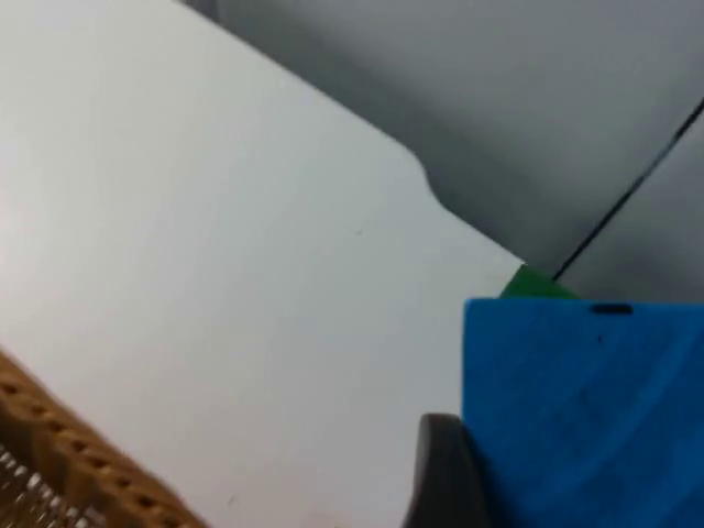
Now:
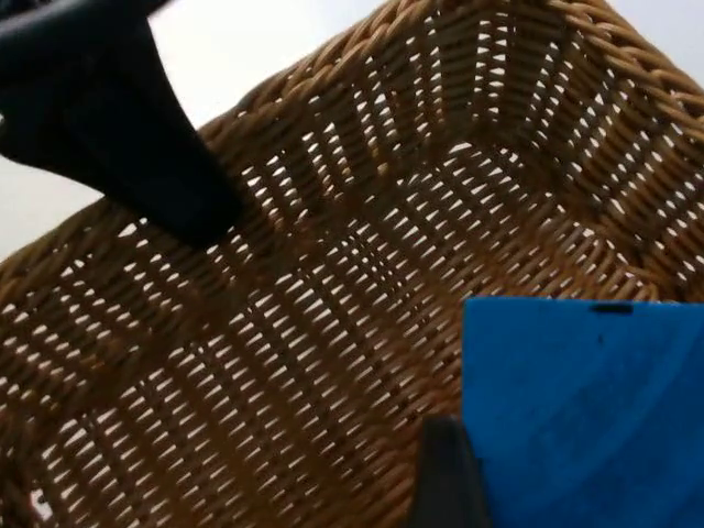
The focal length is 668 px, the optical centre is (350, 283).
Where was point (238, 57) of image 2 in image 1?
out of view
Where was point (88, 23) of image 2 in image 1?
out of view
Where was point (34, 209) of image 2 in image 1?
out of view
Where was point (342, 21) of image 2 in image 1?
out of view
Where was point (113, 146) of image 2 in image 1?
out of view
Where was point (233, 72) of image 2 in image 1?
out of view
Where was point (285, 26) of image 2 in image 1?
out of view
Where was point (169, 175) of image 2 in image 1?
out of view
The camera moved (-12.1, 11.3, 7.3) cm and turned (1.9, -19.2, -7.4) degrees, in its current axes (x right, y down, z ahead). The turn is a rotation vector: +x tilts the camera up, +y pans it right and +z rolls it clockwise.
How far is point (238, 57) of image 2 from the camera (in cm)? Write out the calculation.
Same point in image 1: out of view, so can't triangulate
Depth ≈ 46.3 cm
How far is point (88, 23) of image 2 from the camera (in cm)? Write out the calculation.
Same point in image 1: out of view, so can't triangulate
Depth ≈ 14.3 cm
